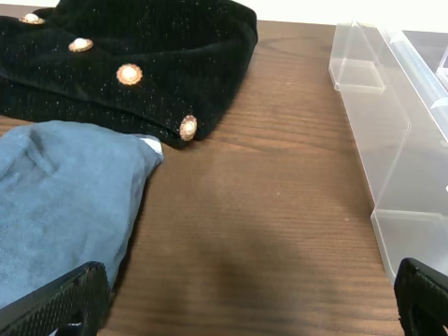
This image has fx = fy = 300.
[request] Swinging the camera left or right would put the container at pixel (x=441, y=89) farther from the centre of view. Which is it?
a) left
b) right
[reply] a) left
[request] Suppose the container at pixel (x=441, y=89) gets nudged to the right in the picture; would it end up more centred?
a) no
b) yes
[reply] a) no
